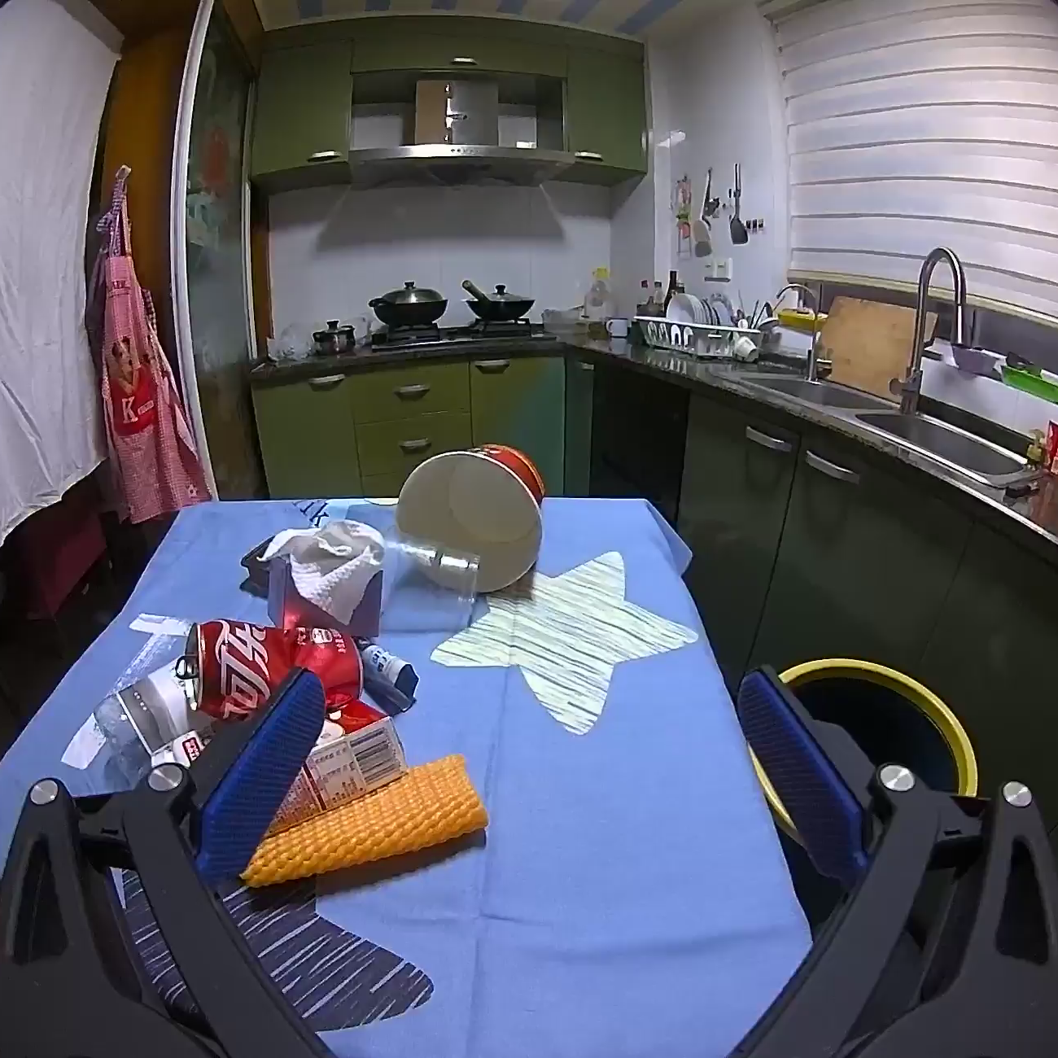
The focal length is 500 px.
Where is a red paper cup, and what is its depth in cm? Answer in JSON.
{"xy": [474, 501], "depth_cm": 43.9}
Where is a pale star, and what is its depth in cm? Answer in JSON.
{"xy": [565, 630], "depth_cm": 41.7}
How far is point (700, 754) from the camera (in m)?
0.293
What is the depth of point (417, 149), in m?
1.500
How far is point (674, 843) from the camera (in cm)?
23.5
